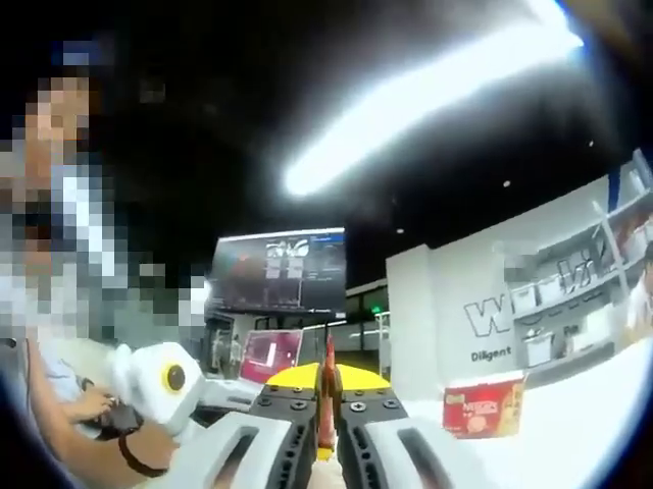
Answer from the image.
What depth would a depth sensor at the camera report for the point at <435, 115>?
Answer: 137 centimeters
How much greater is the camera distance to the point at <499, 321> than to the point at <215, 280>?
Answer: 106 centimeters
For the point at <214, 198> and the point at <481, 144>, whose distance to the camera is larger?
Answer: the point at <214, 198>
